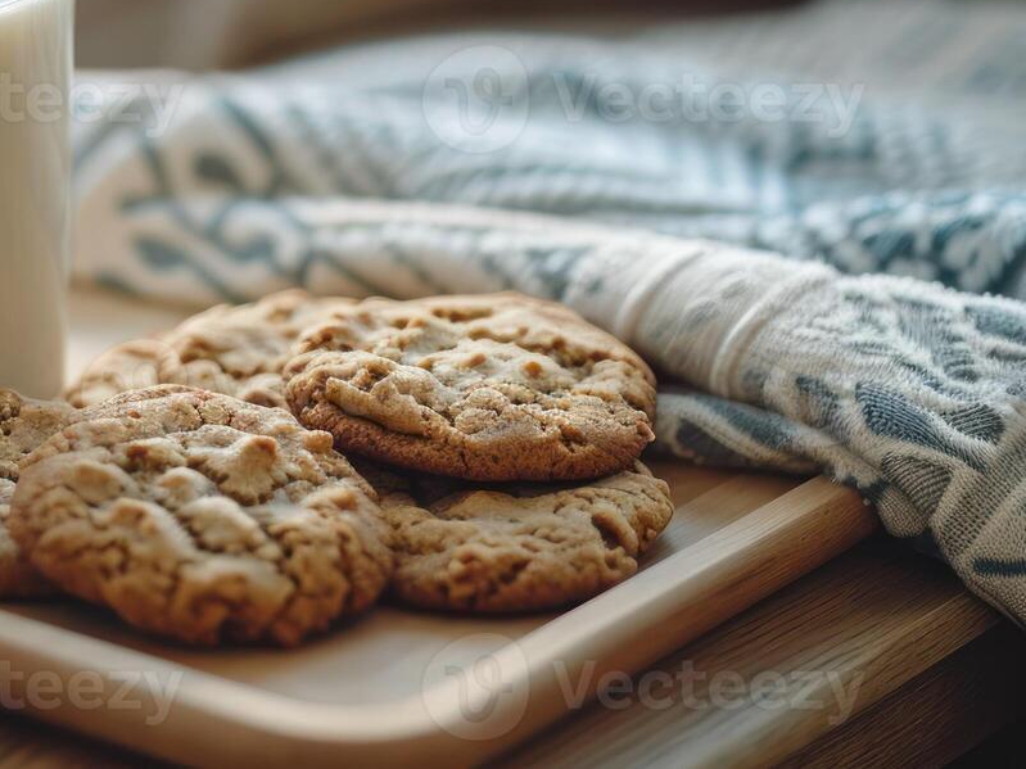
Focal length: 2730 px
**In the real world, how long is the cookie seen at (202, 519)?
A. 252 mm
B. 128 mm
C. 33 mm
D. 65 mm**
D

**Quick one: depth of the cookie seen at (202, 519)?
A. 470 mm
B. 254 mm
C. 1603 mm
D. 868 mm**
A

